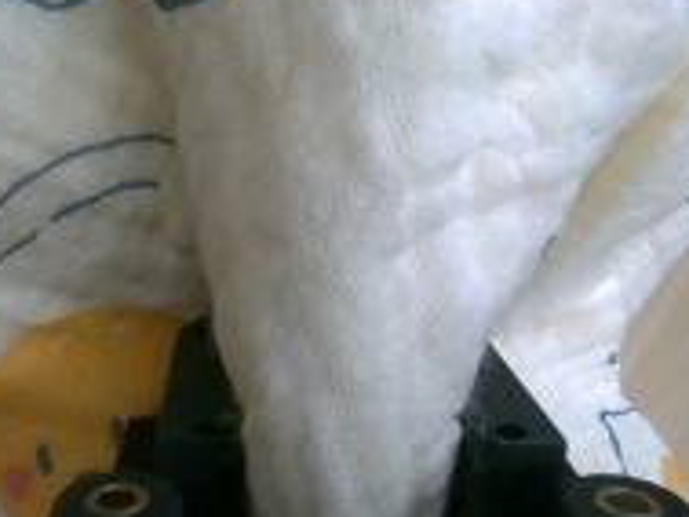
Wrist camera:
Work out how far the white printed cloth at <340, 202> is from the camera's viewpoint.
0.071 meters
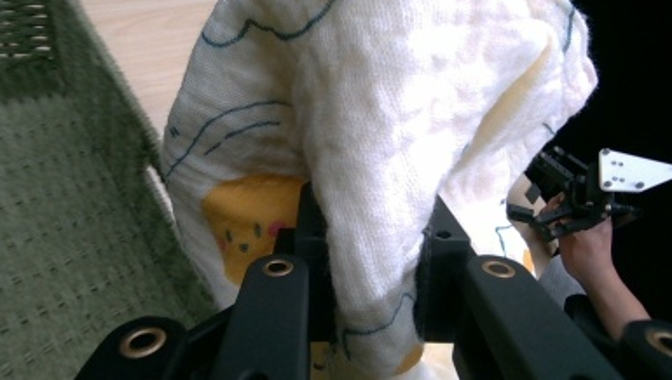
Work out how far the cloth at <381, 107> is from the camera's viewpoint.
0.070 meters
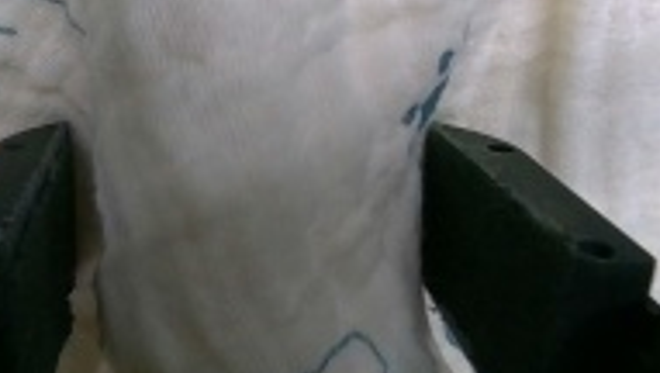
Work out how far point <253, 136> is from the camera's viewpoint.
0.084 meters
